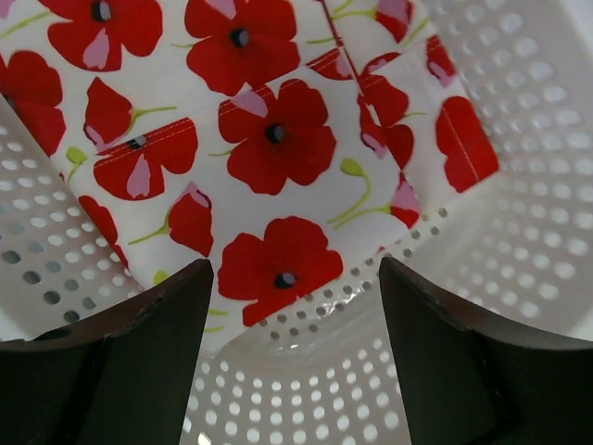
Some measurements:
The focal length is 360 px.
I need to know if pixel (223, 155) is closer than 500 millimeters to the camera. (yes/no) yes
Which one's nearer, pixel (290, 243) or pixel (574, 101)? pixel (574, 101)
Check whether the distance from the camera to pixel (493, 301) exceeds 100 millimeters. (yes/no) yes
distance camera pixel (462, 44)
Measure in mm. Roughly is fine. 184
